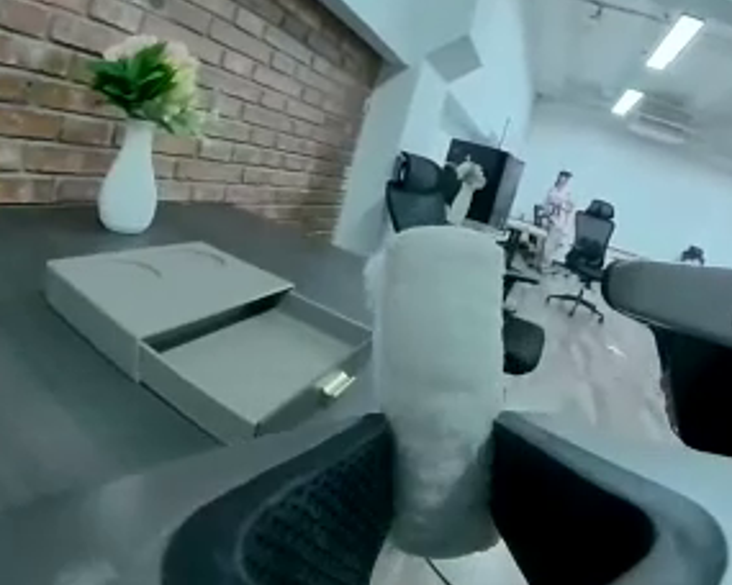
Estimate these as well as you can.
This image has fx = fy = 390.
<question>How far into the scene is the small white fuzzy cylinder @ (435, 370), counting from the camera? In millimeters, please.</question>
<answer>Around 95 mm.</answer>
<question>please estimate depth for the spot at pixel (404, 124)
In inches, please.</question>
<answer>Around 61.2 in.</answer>
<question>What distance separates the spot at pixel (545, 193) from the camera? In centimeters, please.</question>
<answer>Around 484.2 cm.</answer>
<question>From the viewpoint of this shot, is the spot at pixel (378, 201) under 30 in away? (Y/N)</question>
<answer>N.</answer>
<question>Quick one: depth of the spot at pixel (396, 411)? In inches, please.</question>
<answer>Around 4.0 in.</answer>
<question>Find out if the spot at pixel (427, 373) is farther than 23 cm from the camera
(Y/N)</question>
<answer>N.</answer>
